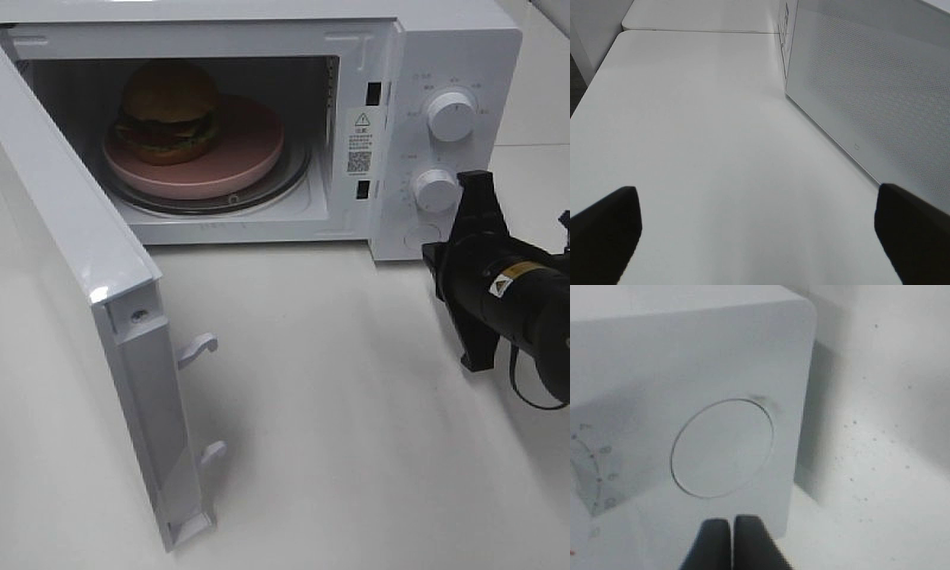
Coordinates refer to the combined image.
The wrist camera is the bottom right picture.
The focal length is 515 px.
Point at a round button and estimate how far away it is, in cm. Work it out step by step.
Position in the image: (722, 448)
Endpoints: (677, 482), (766, 412)
Size in pixels = √((766 − 677)² + (482 − 412)²) = 113 px
Actual size ≈ 3.5 cm
Distance from the camera = focal length × actual size ÷ size in pixels = 515 × 3.5 ÷ 113 = 16.0 cm
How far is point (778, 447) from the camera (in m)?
0.169
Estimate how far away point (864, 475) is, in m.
0.172
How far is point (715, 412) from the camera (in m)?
0.151
